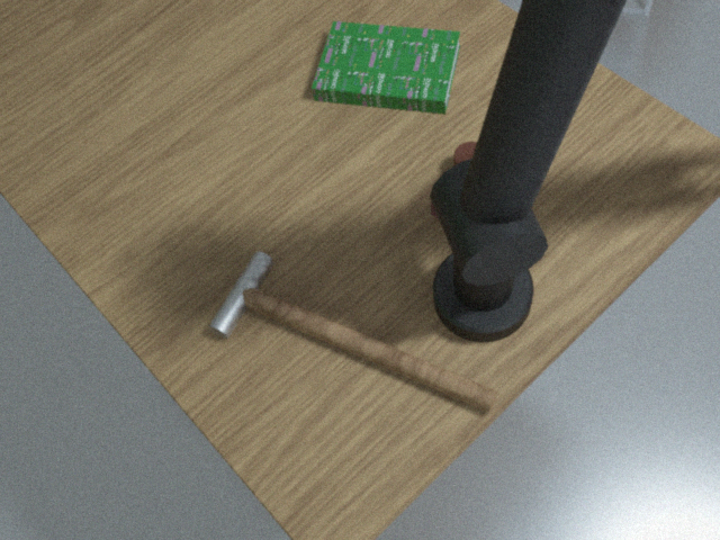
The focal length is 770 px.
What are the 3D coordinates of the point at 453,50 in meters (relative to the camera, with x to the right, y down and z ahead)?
(0.129, -0.303, 1.061)

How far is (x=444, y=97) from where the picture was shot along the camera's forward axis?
1023 mm

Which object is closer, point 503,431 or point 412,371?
point 412,371

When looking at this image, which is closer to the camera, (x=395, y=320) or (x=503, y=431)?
(x=395, y=320)

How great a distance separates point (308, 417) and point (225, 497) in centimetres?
77.2

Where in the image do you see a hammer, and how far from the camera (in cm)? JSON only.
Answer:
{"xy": [340, 336], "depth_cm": 87.7}

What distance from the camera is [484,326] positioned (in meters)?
0.852

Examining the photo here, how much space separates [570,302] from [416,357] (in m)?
0.193

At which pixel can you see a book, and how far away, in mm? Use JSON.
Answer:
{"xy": [387, 66], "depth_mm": 1060}

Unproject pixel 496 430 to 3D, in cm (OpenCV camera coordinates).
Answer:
(27.5, 32.2, 154.8)

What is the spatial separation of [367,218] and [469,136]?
0.182 metres

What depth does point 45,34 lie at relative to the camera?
1.205 m

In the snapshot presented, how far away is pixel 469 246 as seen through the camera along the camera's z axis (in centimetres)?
71.2

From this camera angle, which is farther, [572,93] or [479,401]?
[479,401]

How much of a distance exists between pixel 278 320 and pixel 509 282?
272 millimetres

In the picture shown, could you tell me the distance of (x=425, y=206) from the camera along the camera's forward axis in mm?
977

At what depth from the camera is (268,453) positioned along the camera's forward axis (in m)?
0.846

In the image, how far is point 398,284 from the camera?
0.928 metres

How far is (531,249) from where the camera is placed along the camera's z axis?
72.9 cm
